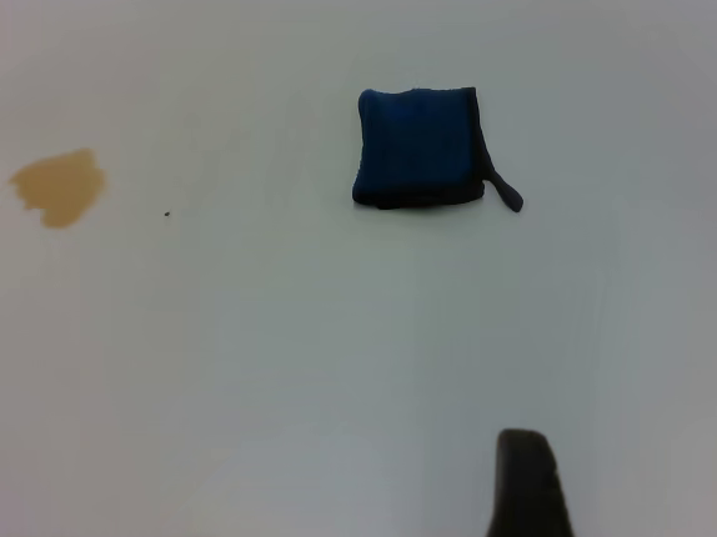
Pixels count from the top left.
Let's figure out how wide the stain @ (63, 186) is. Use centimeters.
about 6 centimetres
